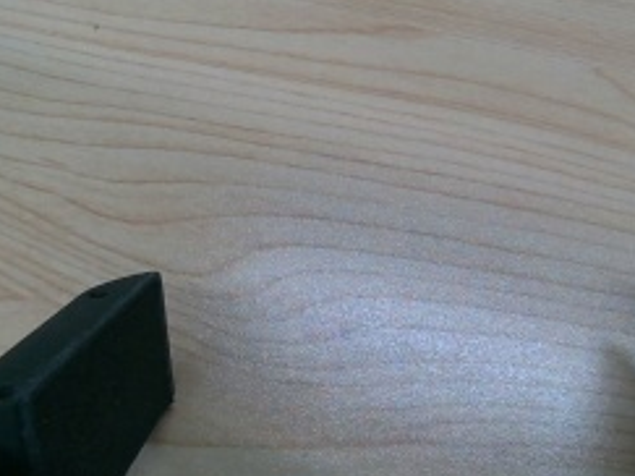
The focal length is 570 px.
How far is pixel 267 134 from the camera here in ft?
0.307

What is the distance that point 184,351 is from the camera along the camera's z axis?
2.99 inches

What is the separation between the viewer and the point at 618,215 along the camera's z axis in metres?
0.084

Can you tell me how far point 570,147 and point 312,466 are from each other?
0.064 meters

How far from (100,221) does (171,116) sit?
21 millimetres

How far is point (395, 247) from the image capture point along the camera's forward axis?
0.083 metres

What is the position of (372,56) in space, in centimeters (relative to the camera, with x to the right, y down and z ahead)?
(1.0, -3.2, 10.1)

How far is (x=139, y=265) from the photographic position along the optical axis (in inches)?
3.26

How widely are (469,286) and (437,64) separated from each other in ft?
0.141

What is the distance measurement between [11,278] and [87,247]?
0.035 feet

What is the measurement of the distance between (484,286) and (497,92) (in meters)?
0.037

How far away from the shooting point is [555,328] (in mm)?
75

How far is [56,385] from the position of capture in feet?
0.158

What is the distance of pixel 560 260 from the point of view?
8.1 cm

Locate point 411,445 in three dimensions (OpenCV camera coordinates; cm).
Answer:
(1.2, 2.6, 6.9)

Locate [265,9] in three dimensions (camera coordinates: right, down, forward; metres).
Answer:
(-0.009, -0.042, 0.108)

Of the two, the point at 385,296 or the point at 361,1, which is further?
the point at 361,1

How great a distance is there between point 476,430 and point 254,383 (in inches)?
1.13

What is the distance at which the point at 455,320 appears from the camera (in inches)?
3.01
